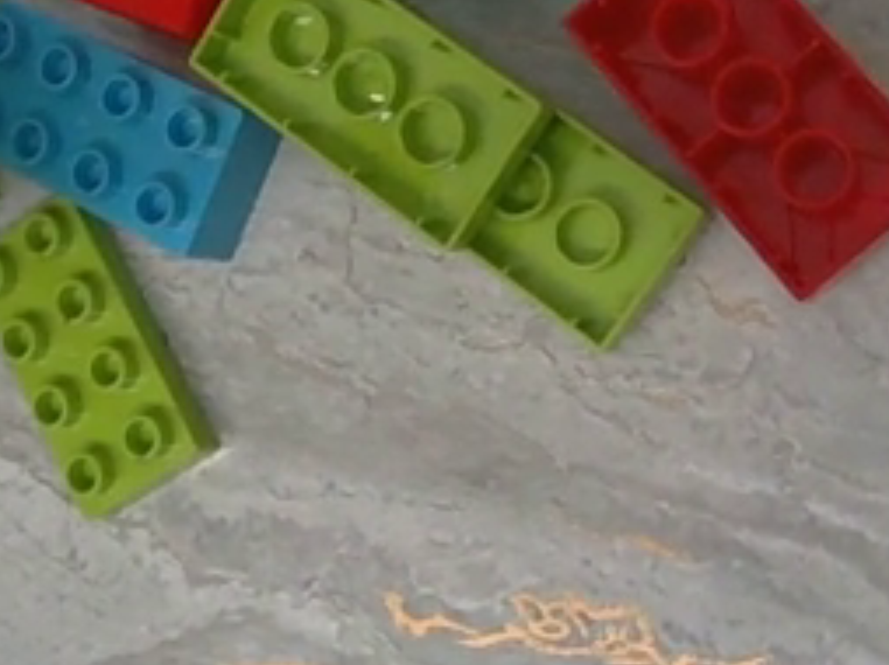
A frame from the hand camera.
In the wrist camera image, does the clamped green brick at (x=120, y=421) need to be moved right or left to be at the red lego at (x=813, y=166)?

right

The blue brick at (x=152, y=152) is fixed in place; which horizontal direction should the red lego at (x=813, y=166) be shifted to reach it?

left

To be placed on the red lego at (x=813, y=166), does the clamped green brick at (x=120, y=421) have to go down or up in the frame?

up

